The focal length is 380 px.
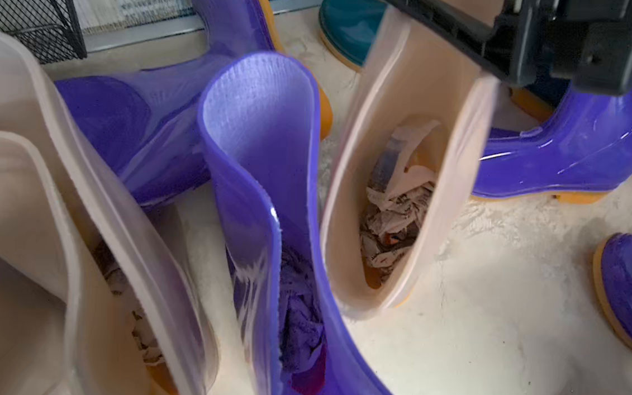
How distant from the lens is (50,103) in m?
0.124

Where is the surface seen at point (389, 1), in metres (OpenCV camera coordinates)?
(0.034, -0.084, 0.178)

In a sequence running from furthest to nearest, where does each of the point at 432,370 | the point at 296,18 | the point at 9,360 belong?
1. the point at 296,18
2. the point at 432,370
3. the point at 9,360

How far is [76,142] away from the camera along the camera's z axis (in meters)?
0.125

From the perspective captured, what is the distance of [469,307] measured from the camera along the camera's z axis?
0.399 meters

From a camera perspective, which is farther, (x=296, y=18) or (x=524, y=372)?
(x=296, y=18)

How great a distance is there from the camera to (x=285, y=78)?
0.146 metres

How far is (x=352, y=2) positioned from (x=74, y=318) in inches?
18.35

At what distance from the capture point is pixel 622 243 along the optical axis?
40.8 centimetres

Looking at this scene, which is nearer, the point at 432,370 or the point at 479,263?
the point at 432,370

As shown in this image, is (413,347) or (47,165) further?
(413,347)

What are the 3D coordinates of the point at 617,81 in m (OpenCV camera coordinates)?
(0.095, -0.034, 0.119)

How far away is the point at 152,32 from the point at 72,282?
1.457ft

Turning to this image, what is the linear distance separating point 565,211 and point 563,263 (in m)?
0.065

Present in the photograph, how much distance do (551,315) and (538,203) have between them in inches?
5.00

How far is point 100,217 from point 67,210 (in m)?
0.021

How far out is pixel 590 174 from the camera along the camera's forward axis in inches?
16.41

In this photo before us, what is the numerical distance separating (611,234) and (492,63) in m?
0.437

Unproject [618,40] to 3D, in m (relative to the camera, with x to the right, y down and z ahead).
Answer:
(0.094, -0.045, 0.117)

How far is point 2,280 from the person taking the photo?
8.12 inches

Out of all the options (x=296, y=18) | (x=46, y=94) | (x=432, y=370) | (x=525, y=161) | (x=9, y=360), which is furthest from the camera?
(x=296, y=18)

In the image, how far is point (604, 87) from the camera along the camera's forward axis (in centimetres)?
12.2

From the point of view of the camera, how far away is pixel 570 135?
0.386 m
